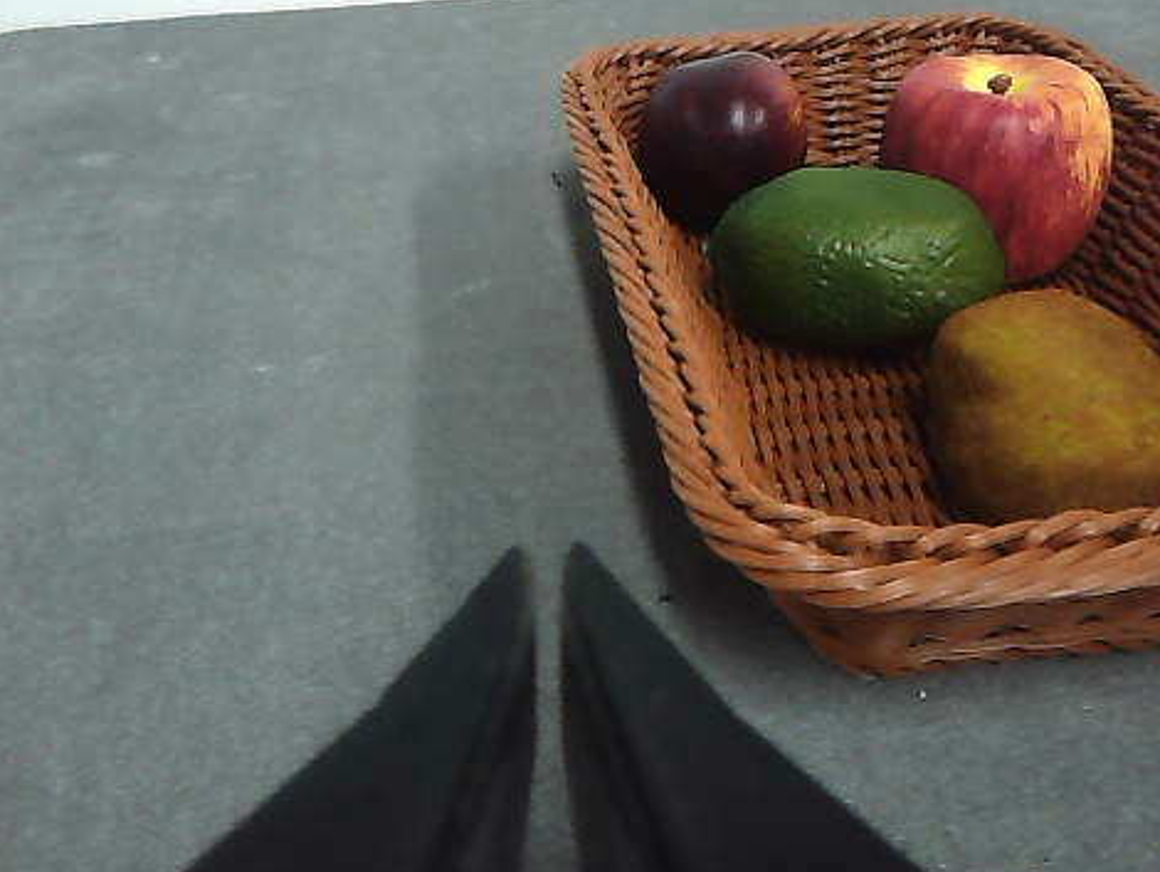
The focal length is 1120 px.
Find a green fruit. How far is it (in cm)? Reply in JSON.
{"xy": [857, 250], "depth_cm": 31.5}
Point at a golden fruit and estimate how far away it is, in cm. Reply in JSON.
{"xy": [1057, 401], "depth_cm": 25.5}
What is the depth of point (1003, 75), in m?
0.359
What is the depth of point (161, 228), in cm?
45.9
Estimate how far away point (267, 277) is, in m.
0.422
